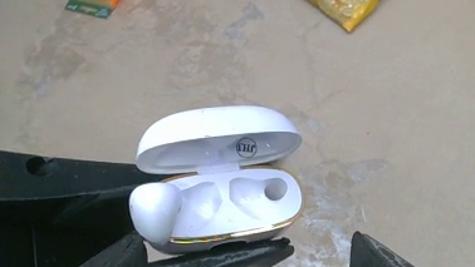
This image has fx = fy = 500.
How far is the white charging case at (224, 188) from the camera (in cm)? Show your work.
True size ≈ 4.3 cm
Endpoints: (211, 108), (234, 241)
Size in the image = √((234 - 211)² + (241 - 108)²) = 135 px
Distance = focal length · true size / size in the image = 500 · 4.3 / 135 = 15.9 cm
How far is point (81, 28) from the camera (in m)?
0.642
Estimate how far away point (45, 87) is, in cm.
61.9
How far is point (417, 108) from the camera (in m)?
0.526
